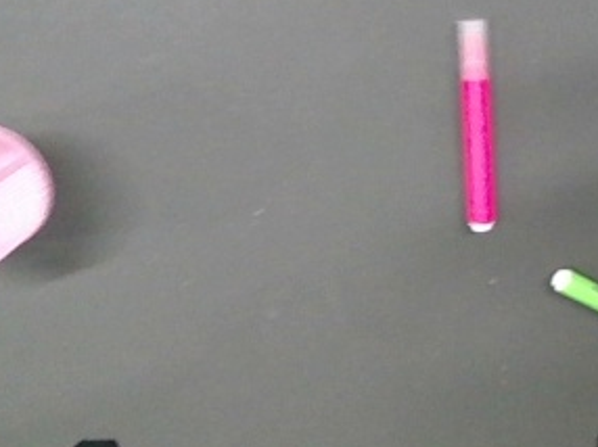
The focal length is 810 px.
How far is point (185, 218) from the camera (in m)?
0.517
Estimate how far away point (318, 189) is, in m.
0.513
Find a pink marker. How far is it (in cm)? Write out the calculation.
Location: (475, 122)
Edges: (472, 19), (482, 230)
Span in the image = sqrt((482 - 472)^2 + (230 - 19)^2) = 211 px
Real span ≈ 13.1 cm
Distance = focal length * real span / span in the image = 810 * 13.1 / 211 = 50.3 cm
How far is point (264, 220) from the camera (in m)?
0.518
